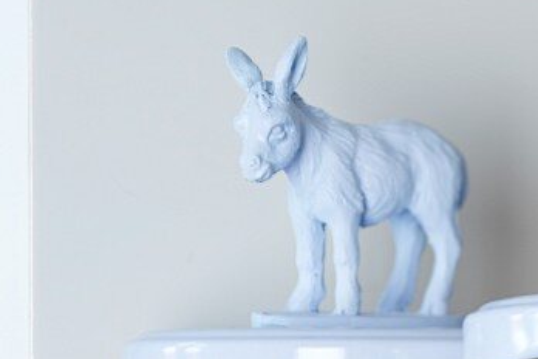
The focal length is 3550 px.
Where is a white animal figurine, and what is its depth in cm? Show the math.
Position in the image: (350, 189)
Edges: (228, 50), (449, 297)
Size in pixels = √((449 − 228)² + (297 − 50)²) = 331 px
Real size ≈ 7.1 cm
Distance from the camera = focal length × real size / size in pixels = 3550 × 7.1 / 331 = 76.1 cm
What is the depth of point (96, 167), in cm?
76.5
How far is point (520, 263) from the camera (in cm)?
84.0
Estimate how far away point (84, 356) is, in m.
0.765
